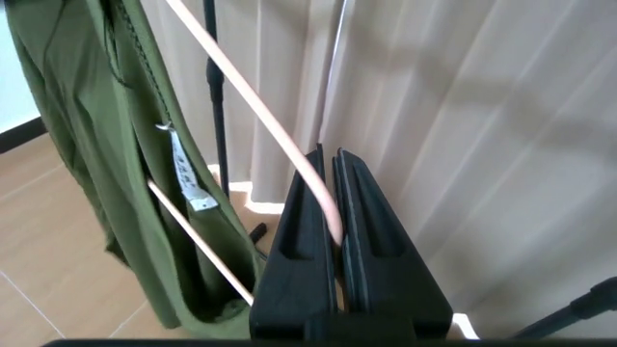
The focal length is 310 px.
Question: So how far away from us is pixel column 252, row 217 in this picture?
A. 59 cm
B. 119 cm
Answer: B.

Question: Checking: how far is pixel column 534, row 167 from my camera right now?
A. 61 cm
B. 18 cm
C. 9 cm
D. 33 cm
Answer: A.

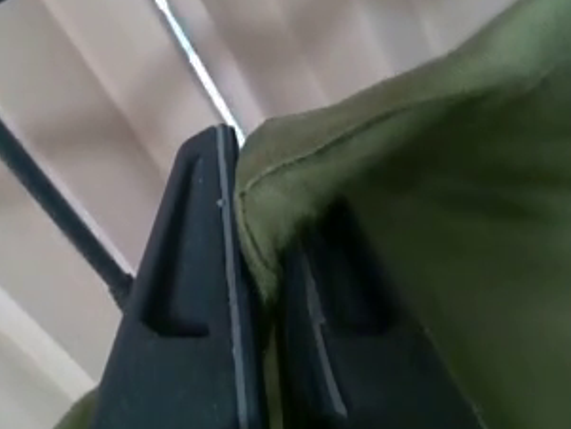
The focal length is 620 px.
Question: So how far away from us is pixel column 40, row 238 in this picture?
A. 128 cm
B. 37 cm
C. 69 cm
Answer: C.

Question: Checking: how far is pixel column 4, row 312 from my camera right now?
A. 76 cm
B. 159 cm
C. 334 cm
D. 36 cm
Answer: A.

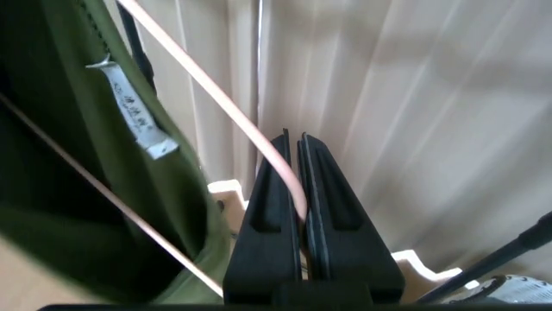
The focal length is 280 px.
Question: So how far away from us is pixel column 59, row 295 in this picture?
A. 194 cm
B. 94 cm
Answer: B.

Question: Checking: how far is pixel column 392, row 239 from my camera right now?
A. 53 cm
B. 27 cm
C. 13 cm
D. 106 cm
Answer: D.

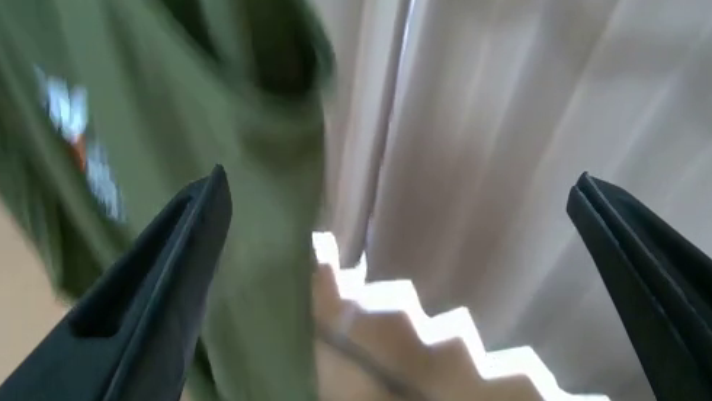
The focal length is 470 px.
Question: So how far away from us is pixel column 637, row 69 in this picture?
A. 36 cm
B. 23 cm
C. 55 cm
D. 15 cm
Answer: C.

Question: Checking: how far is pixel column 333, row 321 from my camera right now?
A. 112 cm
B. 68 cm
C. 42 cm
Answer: A.

